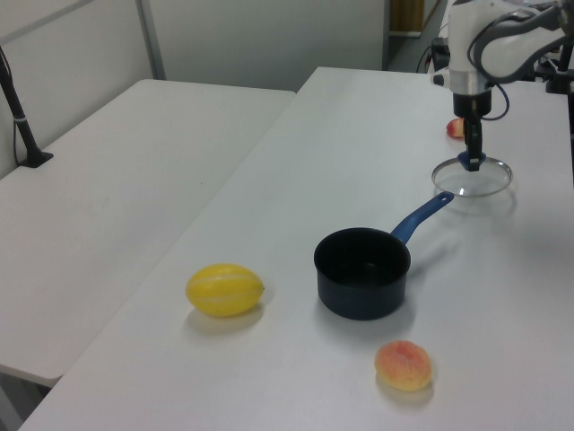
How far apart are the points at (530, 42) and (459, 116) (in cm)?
24.8
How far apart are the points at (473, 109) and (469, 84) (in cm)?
5.5
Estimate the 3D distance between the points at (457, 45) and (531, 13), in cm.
13.4
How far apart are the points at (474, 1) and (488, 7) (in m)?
0.028
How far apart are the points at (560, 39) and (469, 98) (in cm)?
23.4
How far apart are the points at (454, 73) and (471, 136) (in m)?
0.131
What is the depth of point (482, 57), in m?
0.950
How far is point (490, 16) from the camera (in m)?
1.008
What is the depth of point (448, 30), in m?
1.055
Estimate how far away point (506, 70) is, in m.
0.938
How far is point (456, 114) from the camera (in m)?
1.139
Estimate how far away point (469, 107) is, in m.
1.108
